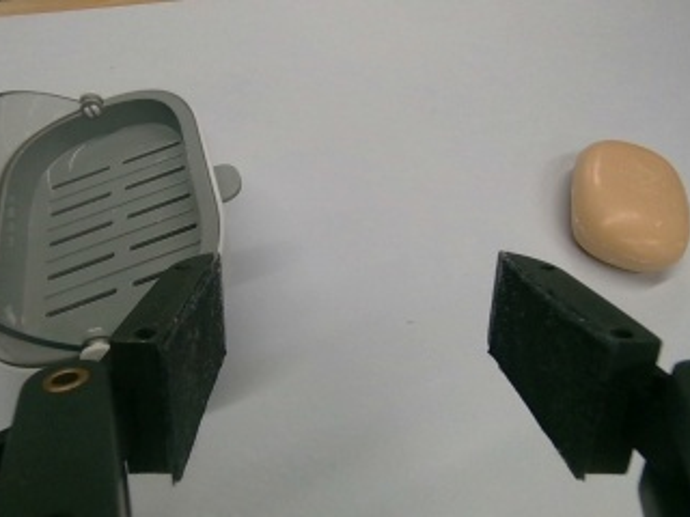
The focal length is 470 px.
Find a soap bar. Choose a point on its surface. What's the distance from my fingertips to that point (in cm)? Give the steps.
Where the fingertips would meet: pixel (350, 267), depth ≈ 11.2 cm
Soap bar: pixel (630, 205), depth ≈ 23.1 cm
Ahead = object depth - fingertip depth = 23.1 - 11.2 = 11.9 cm
Right of the fingertips ≈ 15.0 cm
Down from the fingertips ≈ -2.8 cm
Distance = √(ahead² + right² + down²) = √(11.9² + 15.0² + (-2.8)²) = 19.4 cm
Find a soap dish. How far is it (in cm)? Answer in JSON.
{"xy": [83, 227], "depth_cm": 18.2}
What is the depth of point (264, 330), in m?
0.19
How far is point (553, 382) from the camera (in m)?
0.08
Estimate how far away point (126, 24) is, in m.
0.34
